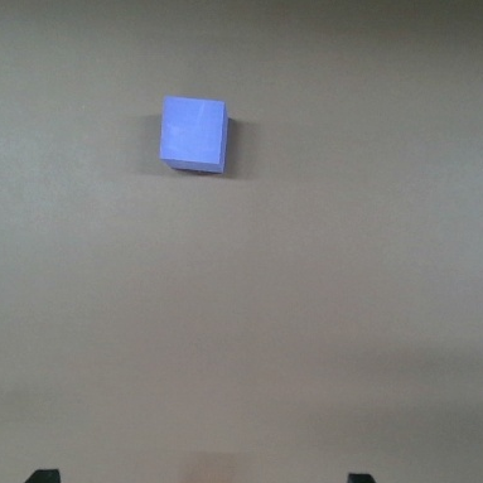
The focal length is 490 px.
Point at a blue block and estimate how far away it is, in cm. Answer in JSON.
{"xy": [193, 122], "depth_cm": 47.1}
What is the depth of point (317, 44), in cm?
51.3
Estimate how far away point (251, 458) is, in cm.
57.6
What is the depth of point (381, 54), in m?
0.51
